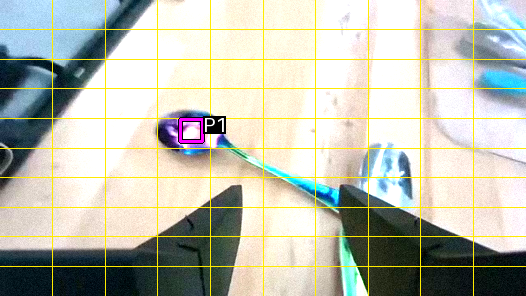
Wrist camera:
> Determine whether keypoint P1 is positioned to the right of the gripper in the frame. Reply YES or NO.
NO
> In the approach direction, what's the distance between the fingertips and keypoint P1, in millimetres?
About 45 mm
